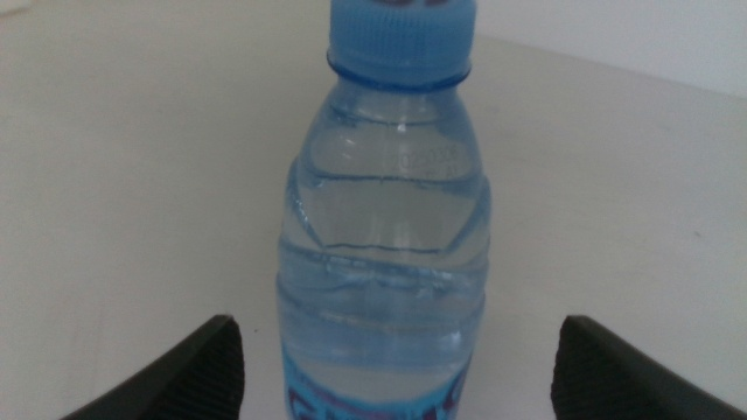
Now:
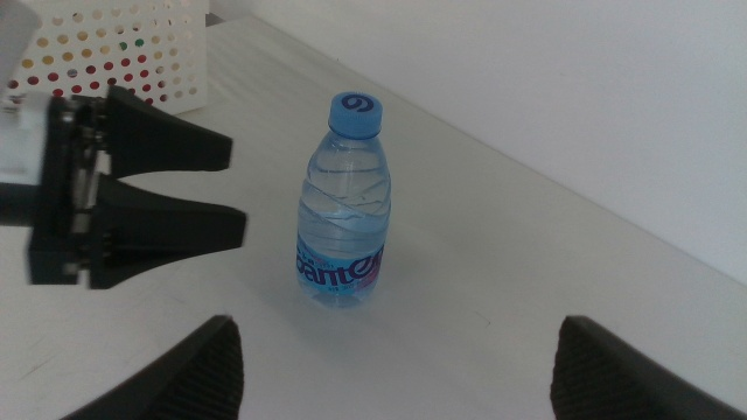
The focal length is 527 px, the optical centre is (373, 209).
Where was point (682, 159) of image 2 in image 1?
out of view
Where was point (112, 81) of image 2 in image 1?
out of view
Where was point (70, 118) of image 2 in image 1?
moved
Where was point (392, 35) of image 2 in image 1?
out of view
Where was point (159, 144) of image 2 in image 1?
moved
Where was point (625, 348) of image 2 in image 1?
on the gripper
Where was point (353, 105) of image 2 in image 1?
out of view
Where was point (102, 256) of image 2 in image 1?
moved
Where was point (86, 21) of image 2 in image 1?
out of view
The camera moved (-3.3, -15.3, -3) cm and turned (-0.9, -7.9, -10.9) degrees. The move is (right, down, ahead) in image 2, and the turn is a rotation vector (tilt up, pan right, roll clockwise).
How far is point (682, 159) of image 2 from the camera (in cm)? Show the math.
Match in image 1: out of view, so can't triangulate
Depth ≈ 46.9 cm
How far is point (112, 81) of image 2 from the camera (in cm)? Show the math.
Match in image 1: out of view, so can't triangulate
Depth ≈ 48.5 cm
